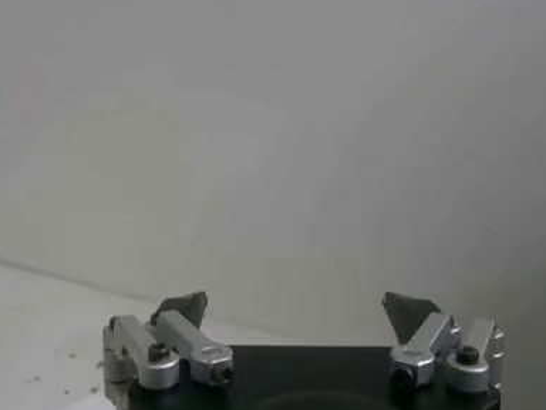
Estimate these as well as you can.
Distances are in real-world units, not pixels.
distance the spot at pixel (x=64, y=209) to the spot at pixel (x=326, y=190) - 32.0 centimeters.
viewer distance to the spot at pixel (x=407, y=225) - 55.8 centimeters.
depth reading for the spot at pixel (x=302, y=313) - 58.7 centimeters.
